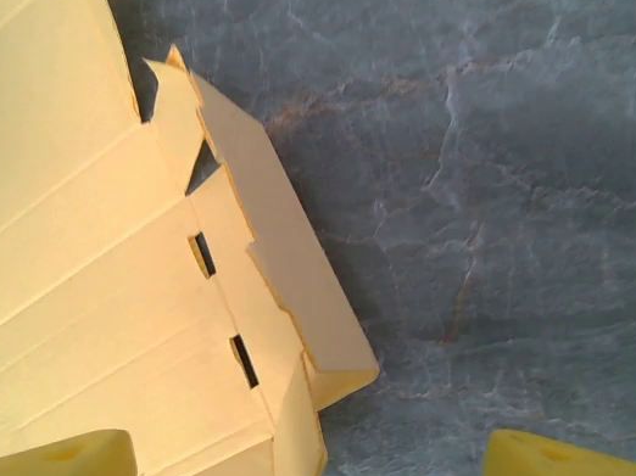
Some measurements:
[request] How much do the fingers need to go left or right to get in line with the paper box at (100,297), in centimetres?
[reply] Left 8.8 centimetres
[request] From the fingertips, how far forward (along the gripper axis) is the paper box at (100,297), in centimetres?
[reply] 10.7 centimetres
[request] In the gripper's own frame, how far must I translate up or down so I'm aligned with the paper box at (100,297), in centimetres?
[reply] Down 2.5 centimetres
